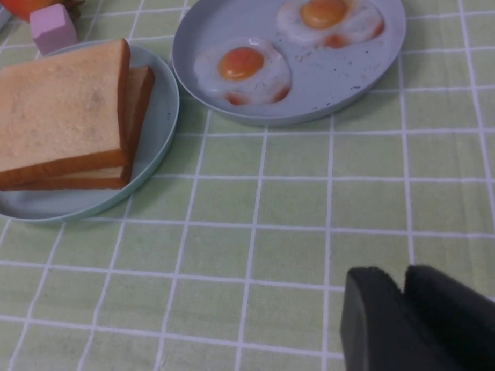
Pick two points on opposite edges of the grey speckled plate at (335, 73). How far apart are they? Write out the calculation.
Actual size ≈ 17.9 cm
Edges: (172, 55), (397, 55)
Apparent size = 397 - 172 = 225 px
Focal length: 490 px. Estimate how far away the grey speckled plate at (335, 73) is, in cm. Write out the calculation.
Distance = focal length * actual size / apparent size = 490 * 17.9 / 225 = 39.0 cm
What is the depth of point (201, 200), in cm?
35.1
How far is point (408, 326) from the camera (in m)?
0.076
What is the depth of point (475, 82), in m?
0.351
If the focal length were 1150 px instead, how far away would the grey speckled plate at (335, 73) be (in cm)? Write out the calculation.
Distance = focal length * actual size / apparent size = 1150 * 17.9 / 225 = 91.5 cm
